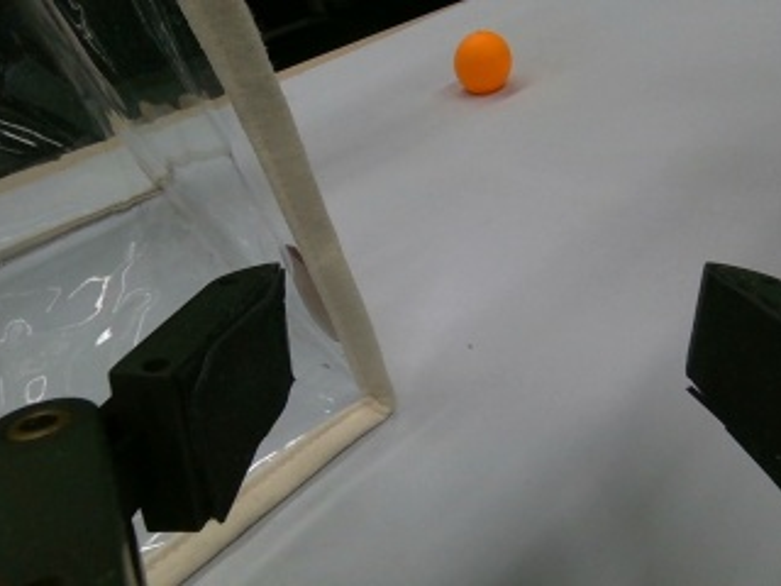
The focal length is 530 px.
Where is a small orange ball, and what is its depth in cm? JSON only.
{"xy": [484, 52], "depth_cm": 35.1}
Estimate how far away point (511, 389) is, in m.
0.18
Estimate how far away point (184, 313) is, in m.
0.08
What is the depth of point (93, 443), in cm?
6.1
